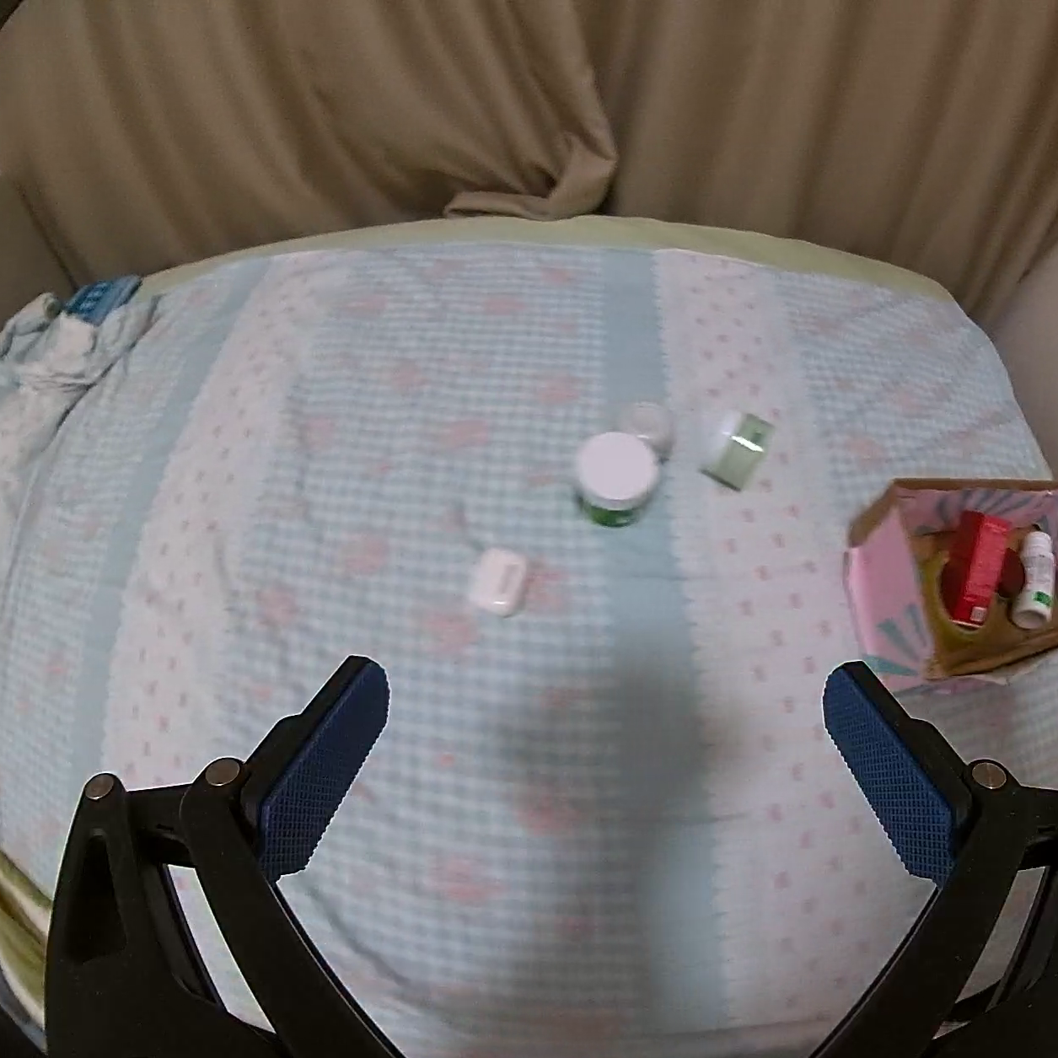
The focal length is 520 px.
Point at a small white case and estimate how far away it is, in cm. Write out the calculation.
Location: (496, 580)
Endpoints: (489, 611), (509, 550)
Span in the image = √((509 - 489)² + (611 - 550)²) = 64 px
Actual span ≈ 5.8 cm
Distance from the camera = focal length × actual span / span in the image = 520 × 5.8 / 64 = 47.1 cm
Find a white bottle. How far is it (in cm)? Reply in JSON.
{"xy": [1039, 578], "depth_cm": 40.8}
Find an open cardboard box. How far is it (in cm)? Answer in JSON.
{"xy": [878, 582], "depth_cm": 43.3}
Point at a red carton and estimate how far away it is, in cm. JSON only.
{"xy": [980, 567], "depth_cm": 38.9}
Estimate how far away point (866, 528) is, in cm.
45.8
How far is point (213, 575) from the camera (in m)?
0.42
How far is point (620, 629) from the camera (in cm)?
43.1
